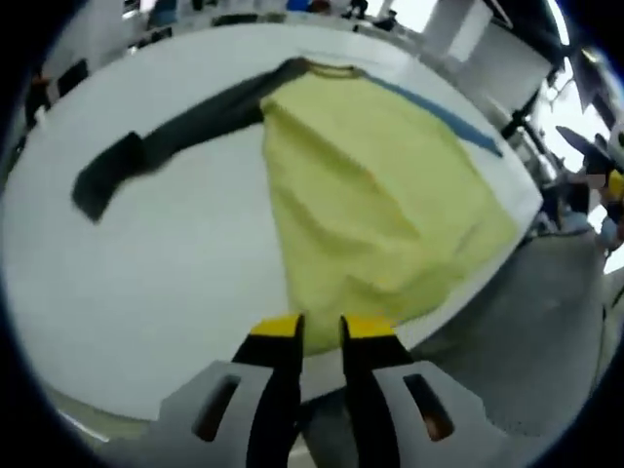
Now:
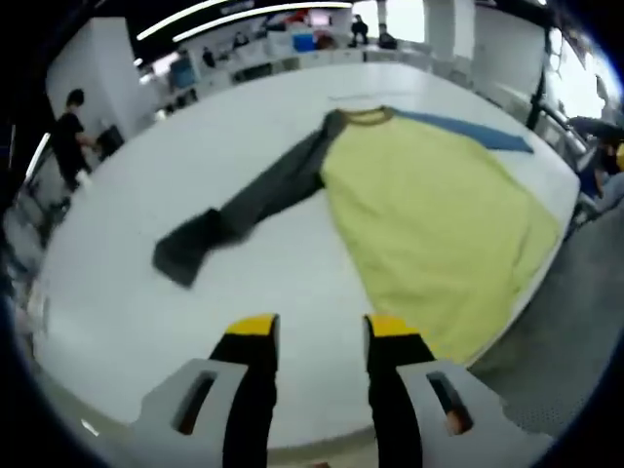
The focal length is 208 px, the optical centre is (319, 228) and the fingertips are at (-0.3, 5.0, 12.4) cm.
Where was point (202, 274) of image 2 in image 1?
[111, 207]
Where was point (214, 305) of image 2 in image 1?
[114, 242]
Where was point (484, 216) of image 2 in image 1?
[436, 192]
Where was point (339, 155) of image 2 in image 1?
[285, 95]
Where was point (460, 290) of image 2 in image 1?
[394, 258]
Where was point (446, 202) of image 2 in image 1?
[394, 164]
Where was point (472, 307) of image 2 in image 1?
[405, 282]
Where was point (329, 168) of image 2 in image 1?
[272, 104]
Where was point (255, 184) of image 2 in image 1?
[188, 113]
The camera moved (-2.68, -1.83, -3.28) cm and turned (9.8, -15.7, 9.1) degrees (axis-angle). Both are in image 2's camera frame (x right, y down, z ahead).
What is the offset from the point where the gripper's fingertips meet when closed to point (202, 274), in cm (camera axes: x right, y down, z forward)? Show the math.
In image 1: (111, 207)
Lens distortion: too large to triangulate
Depth ≈ 20.5 cm
Right of the camera ≈ -13.4 cm
Down from the camera ≈ 5.3 cm
From the fingertips = (right, down, depth) − fingertips = (-13.4, 5.3, 20.5) − (-0.3, 5.0, 12.4) = (-13.1, 0.3, 8.1) cm
If I closed now, would that point be between the fingertips? no
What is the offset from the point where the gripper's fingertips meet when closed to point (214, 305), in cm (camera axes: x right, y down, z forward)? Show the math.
In image 1: (114, 242)
Lens distortion: too large to triangulate
Depth ≈ 18.2 cm
Right of the camera ≈ -10.8 cm
Down from the camera ≈ 7.9 cm
From the fingertips = (right, down, depth) − fingertips = (-10.8, 7.9, 18.2) − (-0.3, 5.0, 12.4) = (-10.5, 2.9, 5.8) cm
If I closed now, would that point be between the fingertips? no
